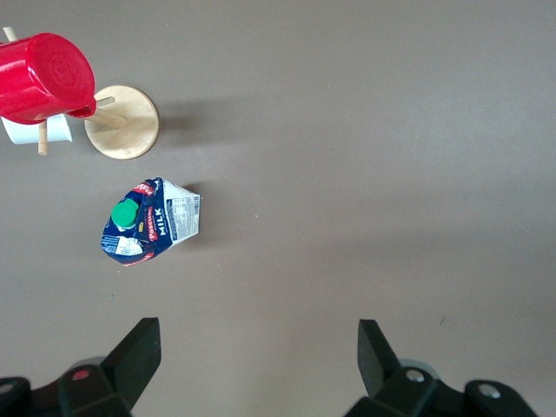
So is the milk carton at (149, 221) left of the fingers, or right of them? left
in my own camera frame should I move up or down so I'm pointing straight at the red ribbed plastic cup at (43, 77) up
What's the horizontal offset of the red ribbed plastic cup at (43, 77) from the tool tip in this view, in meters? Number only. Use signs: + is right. -0.193
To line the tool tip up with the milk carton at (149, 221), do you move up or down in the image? up
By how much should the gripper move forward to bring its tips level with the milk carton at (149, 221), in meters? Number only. 0.292
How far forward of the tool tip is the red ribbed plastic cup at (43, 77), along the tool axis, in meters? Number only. 0.136
